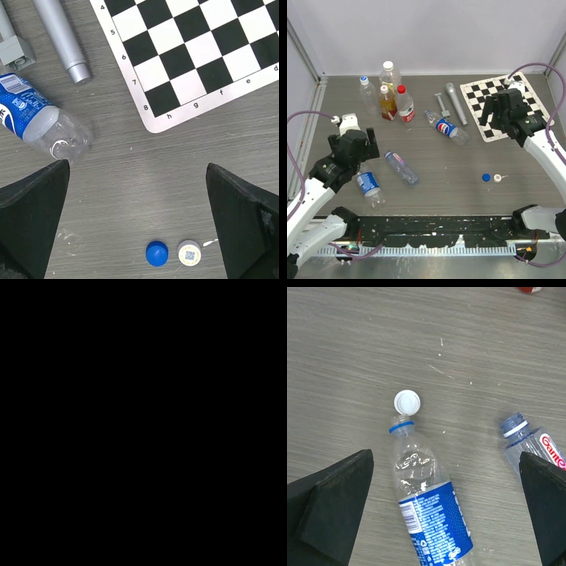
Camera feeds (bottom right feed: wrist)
Query: Relative to the hand, does the white cap at (407, 401) fall on the left or right? Tell me briefly.
Result: The answer is left.
Query: depth of the blue-label bottle at (433, 514)
No need to be exact. Tell me briefly.
Result: Roughly 26 cm.
Query: What depth does the camera see the white cap at (407, 401) at? No need to be exact. Tell me briefly.
Result: Estimated at 32 cm.
